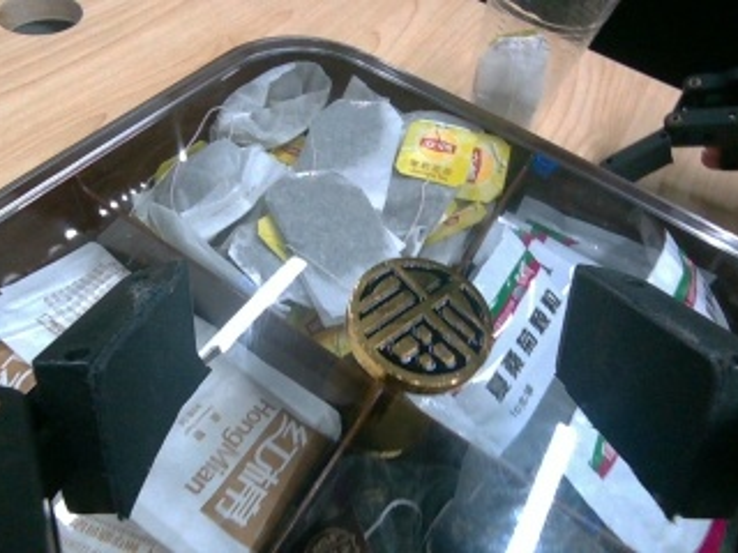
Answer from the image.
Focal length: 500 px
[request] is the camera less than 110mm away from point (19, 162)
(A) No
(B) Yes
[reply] A
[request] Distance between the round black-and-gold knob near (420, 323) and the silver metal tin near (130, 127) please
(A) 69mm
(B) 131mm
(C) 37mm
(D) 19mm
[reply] B
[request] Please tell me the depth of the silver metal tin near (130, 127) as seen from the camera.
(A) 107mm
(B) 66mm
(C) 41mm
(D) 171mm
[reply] D
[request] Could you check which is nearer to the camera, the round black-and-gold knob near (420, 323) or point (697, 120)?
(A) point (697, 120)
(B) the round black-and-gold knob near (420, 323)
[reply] B
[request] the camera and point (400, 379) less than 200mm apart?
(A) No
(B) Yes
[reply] B
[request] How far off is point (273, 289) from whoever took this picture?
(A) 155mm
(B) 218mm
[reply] A
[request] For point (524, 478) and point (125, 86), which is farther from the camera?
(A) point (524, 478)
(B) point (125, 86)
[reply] B
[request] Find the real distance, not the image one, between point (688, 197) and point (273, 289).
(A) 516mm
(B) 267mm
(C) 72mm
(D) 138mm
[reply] B
